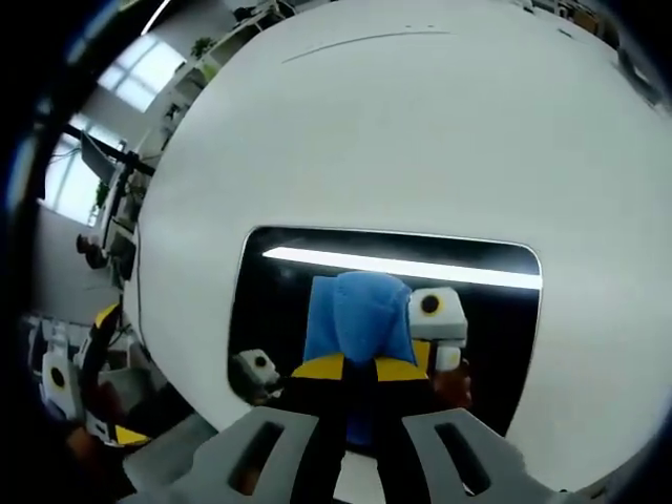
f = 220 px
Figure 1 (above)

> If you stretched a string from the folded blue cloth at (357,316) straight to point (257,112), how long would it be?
roughly 30.9 cm
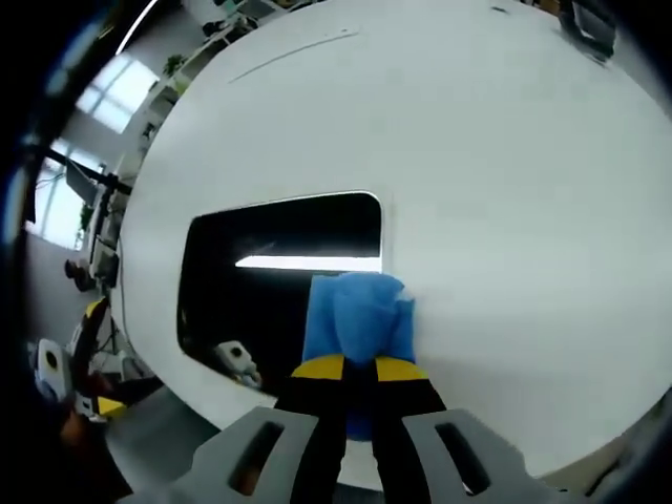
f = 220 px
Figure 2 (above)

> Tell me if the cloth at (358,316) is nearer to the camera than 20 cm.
yes
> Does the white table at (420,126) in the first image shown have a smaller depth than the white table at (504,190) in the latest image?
no
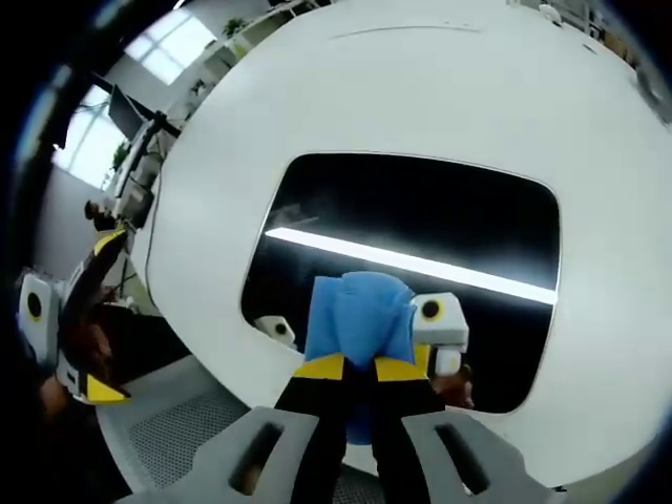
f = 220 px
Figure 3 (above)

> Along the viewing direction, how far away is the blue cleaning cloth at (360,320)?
roughly 10.2 cm
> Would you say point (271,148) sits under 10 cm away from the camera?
no
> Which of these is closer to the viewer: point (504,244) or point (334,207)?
point (504,244)
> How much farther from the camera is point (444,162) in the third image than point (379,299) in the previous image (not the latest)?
3.7 cm
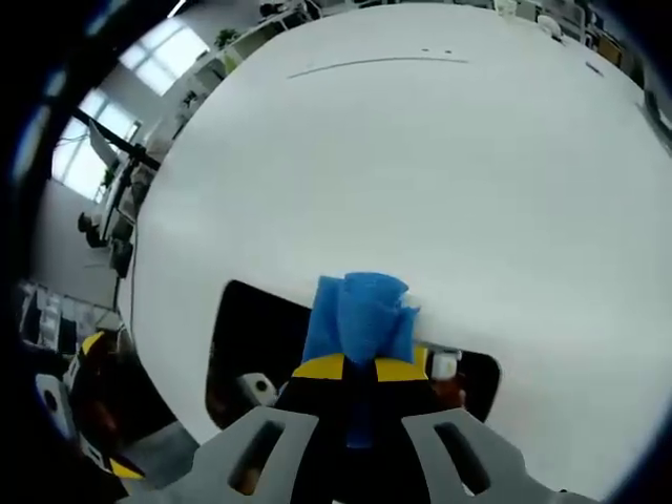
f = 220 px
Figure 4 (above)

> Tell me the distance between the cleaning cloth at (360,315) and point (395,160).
roughly 12.9 cm
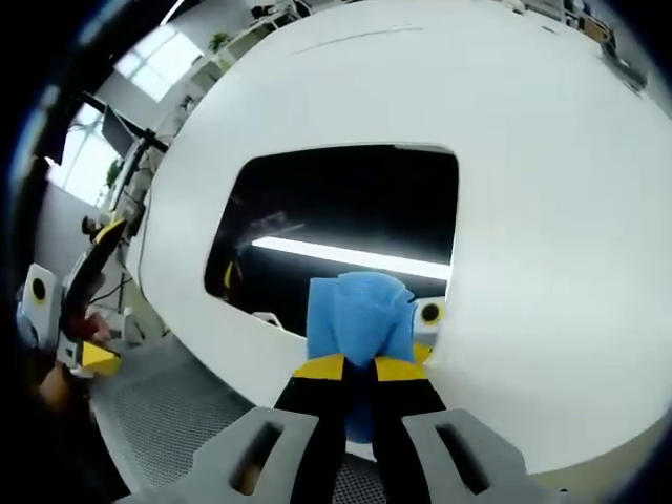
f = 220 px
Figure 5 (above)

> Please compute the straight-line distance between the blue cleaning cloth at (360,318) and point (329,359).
roughly 2.5 cm
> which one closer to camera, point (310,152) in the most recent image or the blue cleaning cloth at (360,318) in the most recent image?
the blue cleaning cloth at (360,318) in the most recent image
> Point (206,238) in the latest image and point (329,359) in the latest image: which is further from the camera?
point (206,238) in the latest image
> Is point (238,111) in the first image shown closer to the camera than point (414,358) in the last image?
no
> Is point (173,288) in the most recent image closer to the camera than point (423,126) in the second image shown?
no
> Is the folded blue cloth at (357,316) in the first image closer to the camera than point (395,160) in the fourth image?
yes
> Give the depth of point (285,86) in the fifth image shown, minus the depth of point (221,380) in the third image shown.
9.9 cm
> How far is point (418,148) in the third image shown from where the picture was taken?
roughly 15.5 cm
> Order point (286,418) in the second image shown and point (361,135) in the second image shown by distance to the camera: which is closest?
point (286,418) in the second image shown
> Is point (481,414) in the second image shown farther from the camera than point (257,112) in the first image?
no
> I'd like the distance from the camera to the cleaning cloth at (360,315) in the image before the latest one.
roughly 10.2 cm
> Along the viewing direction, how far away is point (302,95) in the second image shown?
roughly 21.1 cm
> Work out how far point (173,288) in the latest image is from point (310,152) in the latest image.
roughly 25.9 cm
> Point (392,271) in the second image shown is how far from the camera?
roughly 14.0 cm
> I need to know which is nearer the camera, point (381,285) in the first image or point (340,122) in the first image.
point (381,285) in the first image
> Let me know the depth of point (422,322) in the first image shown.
roughly 11.0 cm
